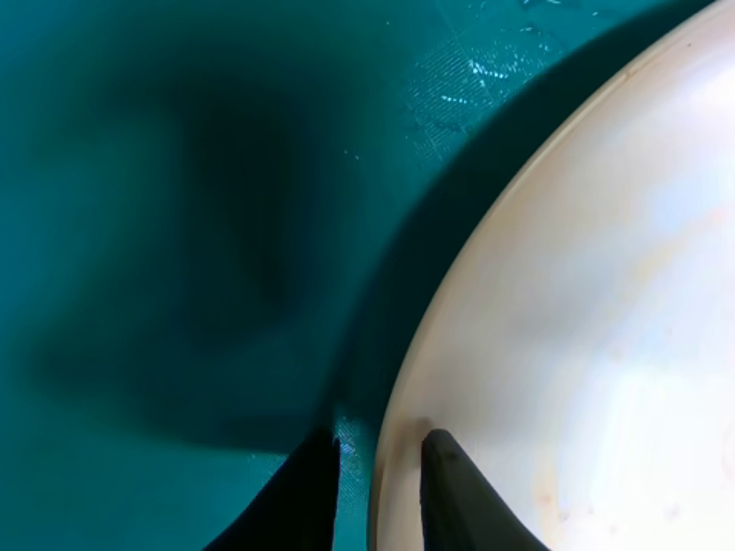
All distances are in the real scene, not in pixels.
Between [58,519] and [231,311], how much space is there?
0.187 ft

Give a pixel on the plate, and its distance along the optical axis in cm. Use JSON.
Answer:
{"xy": [623, 306], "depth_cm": 9.6}

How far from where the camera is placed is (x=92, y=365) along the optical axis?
0.091 metres

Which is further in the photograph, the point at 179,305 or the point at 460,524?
the point at 179,305

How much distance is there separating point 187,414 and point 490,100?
79 millimetres

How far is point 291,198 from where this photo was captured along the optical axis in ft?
0.282

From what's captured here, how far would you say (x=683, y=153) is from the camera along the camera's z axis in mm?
90

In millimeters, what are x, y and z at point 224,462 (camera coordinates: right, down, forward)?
(-28, 37, 98)

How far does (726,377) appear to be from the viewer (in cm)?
10.2

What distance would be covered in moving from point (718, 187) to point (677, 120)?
16 mm

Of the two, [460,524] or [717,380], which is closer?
[460,524]

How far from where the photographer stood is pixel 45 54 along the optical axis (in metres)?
0.077

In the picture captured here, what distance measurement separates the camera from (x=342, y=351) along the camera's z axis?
3.67 inches

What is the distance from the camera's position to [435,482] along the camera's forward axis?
0.248ft

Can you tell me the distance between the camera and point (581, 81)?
0.084 m

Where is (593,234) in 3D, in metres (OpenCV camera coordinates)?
(0.042, -0.008, 0.092)

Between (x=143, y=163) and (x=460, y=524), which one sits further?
(x=143, y=163)

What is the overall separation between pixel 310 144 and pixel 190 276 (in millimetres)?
31
